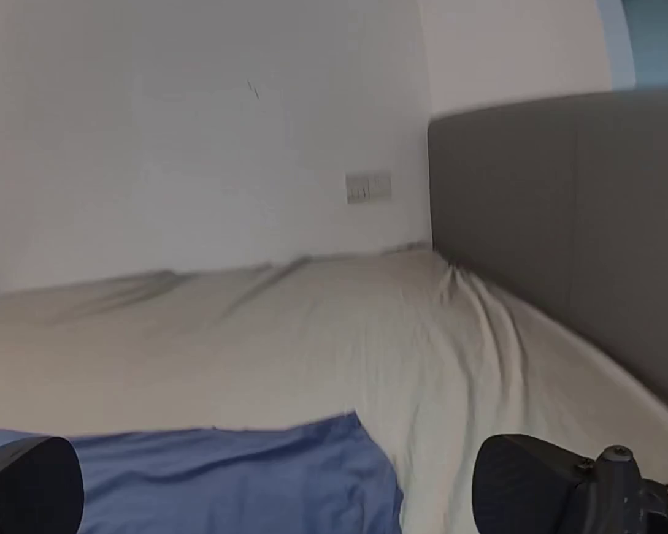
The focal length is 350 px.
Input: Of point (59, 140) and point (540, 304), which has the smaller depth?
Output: point (540, 304)
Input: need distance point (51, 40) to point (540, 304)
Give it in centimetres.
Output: 189.5 cm
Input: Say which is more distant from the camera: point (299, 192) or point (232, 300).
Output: point (299, 192)
